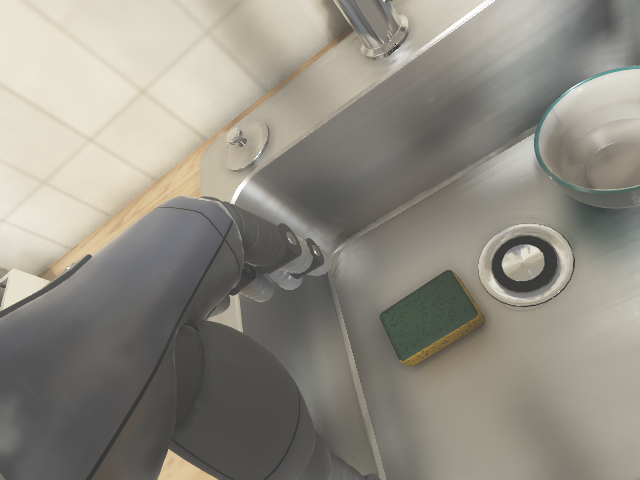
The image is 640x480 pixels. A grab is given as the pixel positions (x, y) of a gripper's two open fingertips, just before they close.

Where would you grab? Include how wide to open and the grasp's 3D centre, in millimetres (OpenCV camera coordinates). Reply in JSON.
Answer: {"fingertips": [[416, 287], [454, 355]], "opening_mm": 88, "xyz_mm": [121, 85, 475]}

